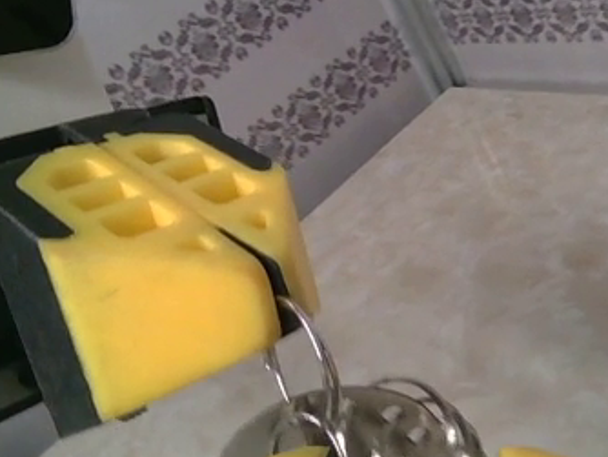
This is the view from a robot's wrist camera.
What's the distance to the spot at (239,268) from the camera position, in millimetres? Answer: 122
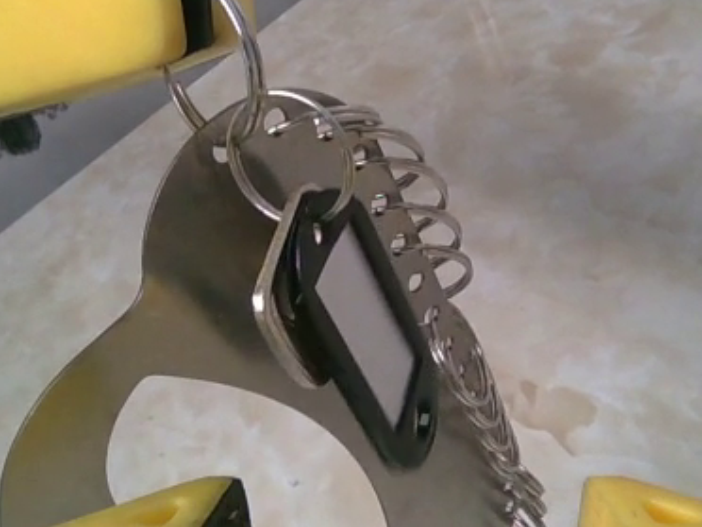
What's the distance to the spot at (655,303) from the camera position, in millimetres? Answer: 342
